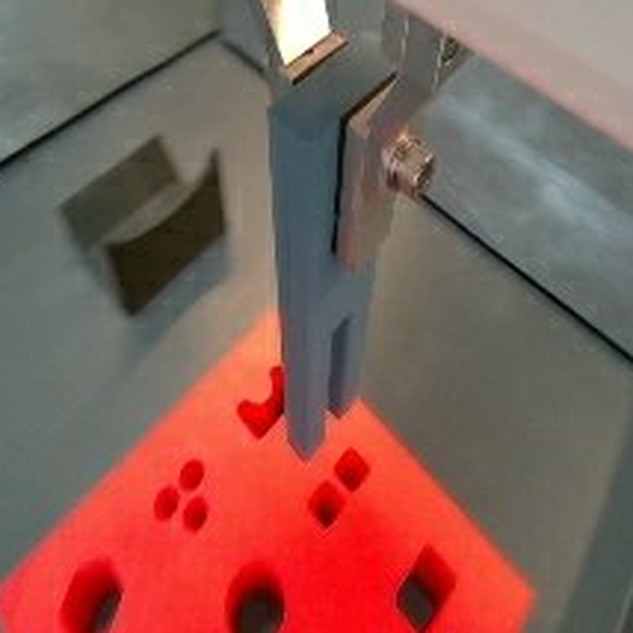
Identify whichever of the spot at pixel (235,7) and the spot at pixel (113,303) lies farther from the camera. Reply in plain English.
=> Farther: the spot at pixel (235,7)
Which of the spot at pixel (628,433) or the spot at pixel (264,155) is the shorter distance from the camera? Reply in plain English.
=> The spot at pixel (628,433) is closer.
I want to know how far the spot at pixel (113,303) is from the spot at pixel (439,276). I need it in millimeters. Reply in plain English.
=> Around 311 mm, point to point.
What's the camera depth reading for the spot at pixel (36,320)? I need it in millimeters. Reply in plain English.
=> Roughly 412 mm from the viewpoint.
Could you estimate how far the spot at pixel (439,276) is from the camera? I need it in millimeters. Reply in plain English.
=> I'd estimate 456 mm.
